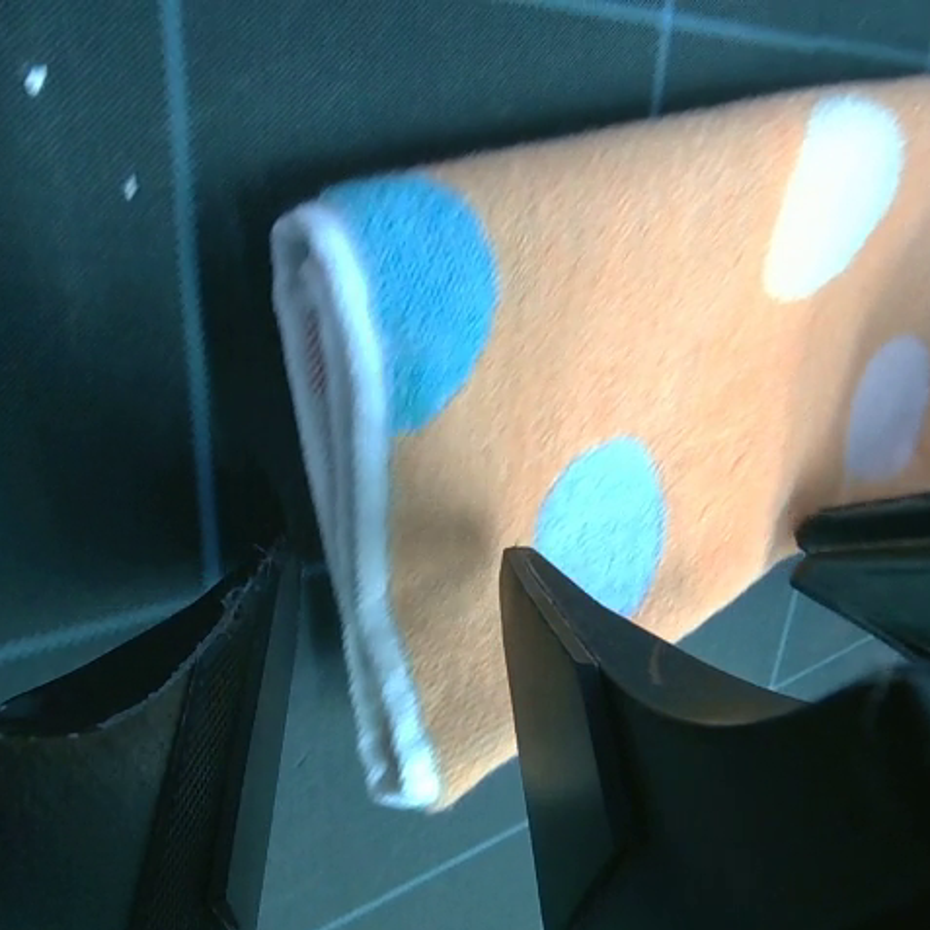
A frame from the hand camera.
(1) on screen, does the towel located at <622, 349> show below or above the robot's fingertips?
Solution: The towel located at <622, 349> appears above the robot's fingertips in the frame.
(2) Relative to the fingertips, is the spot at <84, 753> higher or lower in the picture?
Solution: The spot at <84, 753> is lower in the picture.
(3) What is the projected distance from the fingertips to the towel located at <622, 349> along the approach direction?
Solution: 35mm from the fingertips.
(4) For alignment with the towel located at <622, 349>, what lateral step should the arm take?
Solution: My estimate is 45mm right.
